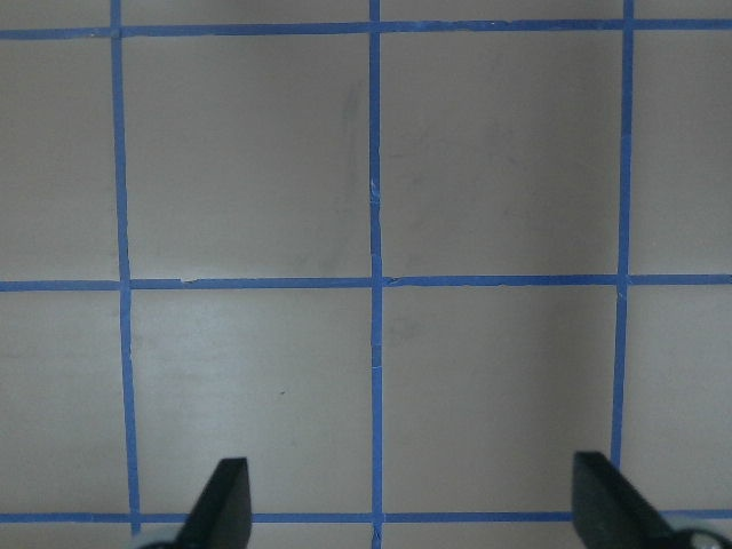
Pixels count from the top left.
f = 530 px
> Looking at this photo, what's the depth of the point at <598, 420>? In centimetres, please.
53.0 cm
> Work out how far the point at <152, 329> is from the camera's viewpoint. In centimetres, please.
52.6 cm
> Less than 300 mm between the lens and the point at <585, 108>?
Nope
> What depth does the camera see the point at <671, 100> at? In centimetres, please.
50.5 cm
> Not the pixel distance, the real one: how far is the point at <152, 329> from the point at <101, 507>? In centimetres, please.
19.3 cm
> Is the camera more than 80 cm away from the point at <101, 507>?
Nope
